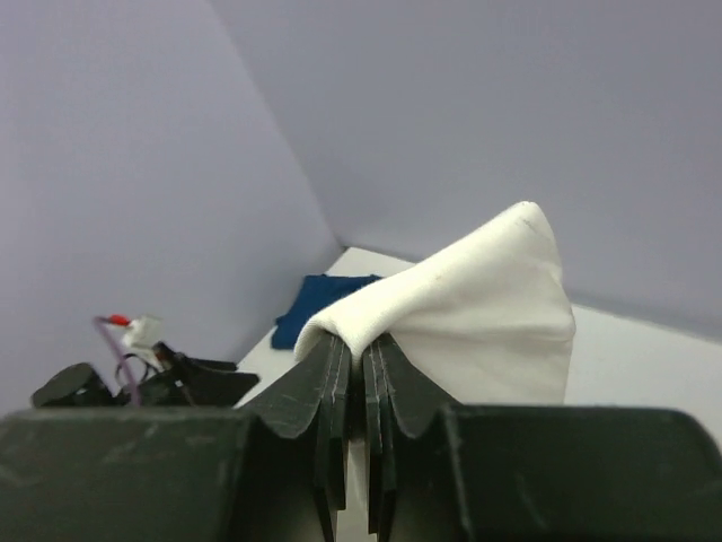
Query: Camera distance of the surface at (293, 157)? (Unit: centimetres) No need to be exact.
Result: 105 centimetres
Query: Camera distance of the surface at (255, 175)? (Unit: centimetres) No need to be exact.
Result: 99 centimetres
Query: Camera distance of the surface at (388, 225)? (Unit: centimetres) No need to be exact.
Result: 101 centimetres
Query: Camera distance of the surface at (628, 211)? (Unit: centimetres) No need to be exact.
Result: 62 centimetres
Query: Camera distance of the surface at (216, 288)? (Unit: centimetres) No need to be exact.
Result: 97 centimetres
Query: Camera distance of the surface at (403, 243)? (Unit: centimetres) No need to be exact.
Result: 103 centimetres
